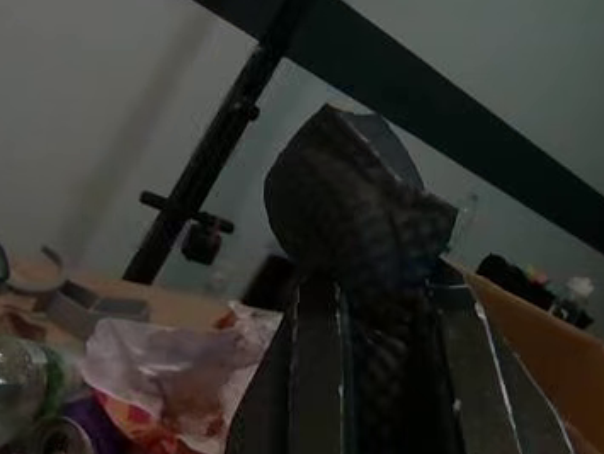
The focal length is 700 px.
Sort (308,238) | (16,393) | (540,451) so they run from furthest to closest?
(16,393)
(308,238)
(540,451)

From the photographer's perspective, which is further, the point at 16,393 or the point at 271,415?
the point at 16,393

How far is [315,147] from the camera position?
99 mm

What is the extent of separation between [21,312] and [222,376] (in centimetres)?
22.3

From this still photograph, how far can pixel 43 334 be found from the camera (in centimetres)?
50.4

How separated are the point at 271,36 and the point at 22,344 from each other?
2.423 ft

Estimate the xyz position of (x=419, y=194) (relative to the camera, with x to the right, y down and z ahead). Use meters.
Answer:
(0.016, -0.004, 0.091)

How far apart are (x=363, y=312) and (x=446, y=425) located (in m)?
0.021

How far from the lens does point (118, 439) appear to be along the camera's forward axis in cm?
32.5

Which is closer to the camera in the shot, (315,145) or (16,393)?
(315,145)

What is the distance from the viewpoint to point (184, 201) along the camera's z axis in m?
0.935

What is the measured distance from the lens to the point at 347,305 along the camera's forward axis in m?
0.090

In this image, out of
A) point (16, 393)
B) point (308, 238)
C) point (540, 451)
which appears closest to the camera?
point (540, 451)

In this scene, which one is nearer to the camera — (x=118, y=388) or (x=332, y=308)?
(x=332, y=308)

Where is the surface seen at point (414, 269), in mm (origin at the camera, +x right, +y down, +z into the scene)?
(15, 6, 90)

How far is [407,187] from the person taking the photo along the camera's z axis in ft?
0.299

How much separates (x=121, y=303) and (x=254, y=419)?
54.4 cm

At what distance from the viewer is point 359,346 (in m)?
0.092

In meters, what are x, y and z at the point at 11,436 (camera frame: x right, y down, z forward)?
(-0.133, 0.095, 0.321)

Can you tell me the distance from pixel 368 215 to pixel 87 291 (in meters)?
0.538

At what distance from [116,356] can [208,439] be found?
2.44 inches

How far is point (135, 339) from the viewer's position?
358mm

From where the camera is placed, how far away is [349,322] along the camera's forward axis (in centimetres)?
8.7
